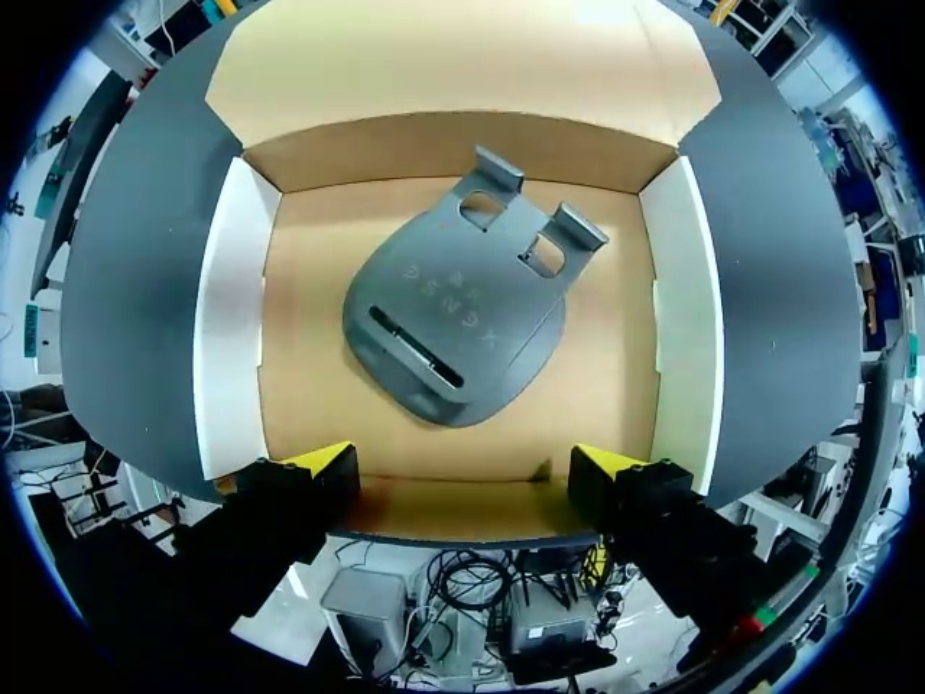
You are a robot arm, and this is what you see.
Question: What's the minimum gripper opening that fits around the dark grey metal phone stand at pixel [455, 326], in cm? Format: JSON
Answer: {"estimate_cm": 7.3}

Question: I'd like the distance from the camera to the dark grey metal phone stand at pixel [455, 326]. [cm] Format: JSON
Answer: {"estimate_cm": 10.0}

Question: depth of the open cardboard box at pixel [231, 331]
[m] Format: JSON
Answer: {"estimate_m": 0.106}

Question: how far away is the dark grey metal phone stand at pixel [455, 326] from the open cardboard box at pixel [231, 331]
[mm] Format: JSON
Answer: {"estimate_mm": 100}

